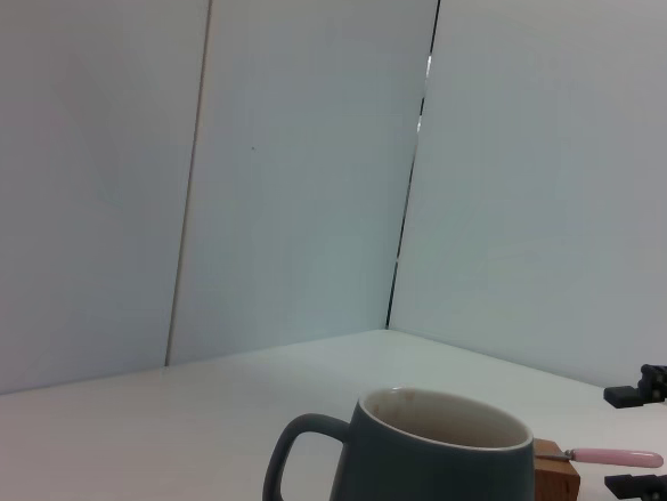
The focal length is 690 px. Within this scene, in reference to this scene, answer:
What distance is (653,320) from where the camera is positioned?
0.82 metres

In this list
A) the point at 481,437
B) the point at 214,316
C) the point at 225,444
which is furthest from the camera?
the point at 214,316

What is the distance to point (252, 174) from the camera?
69.8cm

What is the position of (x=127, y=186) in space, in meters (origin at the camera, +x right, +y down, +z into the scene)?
(-0.169, -0.052, 0.572)

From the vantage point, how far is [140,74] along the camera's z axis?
0.56 meters

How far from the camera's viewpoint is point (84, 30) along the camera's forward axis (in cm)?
51.8

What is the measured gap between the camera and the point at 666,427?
2.301 ft

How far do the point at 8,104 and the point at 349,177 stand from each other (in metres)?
0.44

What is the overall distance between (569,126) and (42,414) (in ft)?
2.25

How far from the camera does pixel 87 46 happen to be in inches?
20.50

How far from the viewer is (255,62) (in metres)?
0.67

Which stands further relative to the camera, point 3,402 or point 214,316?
point 214,316

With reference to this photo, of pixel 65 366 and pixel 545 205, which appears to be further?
pixel 545 205

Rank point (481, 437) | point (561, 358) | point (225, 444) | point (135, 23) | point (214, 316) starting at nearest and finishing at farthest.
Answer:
point (481, 437) < point (225, 444) < point (135, 23) < point (214, 316) < point (561, 358)

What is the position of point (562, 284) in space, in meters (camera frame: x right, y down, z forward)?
(0.289, 0.043, 0.879)

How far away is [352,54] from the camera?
2.654 ft

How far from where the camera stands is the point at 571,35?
2.869ft

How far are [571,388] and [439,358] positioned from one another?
155 millimetres

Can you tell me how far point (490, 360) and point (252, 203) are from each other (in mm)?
392

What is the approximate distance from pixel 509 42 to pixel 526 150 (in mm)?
144

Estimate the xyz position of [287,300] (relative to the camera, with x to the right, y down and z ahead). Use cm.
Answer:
(-5.2, 5.7, 79.0)

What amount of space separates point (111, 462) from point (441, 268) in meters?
0.62

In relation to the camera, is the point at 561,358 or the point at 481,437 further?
the point at 561,358
